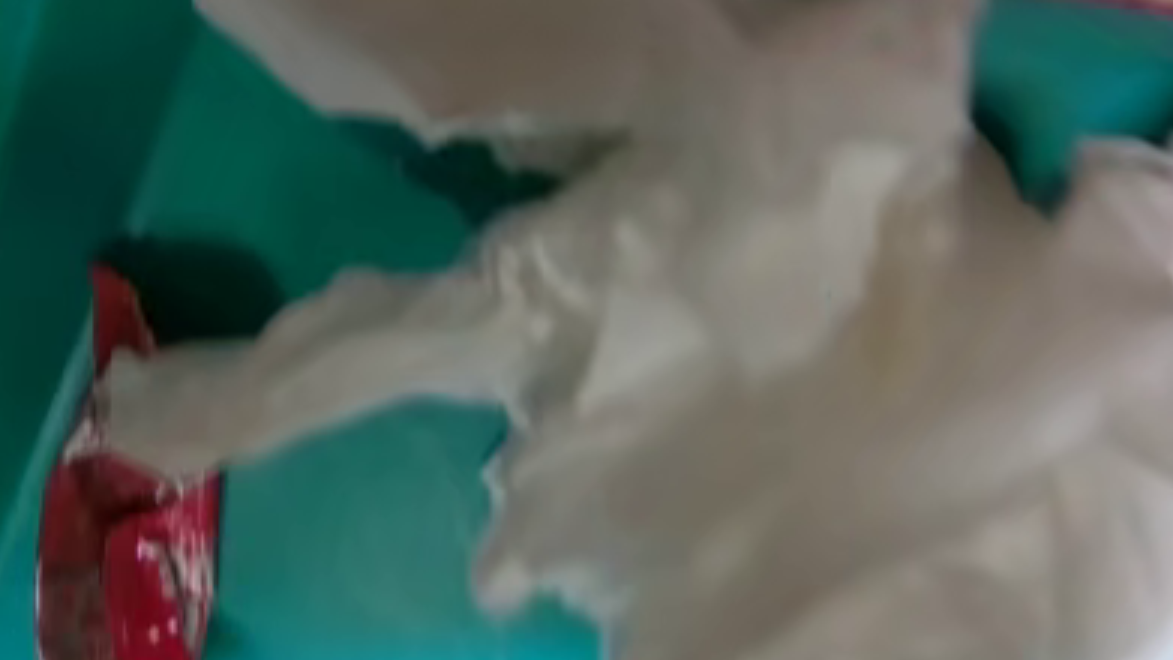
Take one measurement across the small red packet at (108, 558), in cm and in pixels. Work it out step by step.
True size: about 2.5 cm
Edges: (41, 552), (214, 569)
Size in pixels = sqrt((214 - 41)^2 + (569 - 552)^2) = 174 px
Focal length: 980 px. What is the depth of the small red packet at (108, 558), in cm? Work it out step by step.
Depth = focal length * true size / size in pixels = 980 * 2.5 / 174 = 14.1 cm
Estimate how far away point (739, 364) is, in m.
0.074
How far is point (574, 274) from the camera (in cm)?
7.7
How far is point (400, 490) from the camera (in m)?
0.137
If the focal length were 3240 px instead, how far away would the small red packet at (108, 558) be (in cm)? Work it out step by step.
Depth = focal length * true size / size in pixels = 3240 * 2.5 / 174 = 46.6 cm
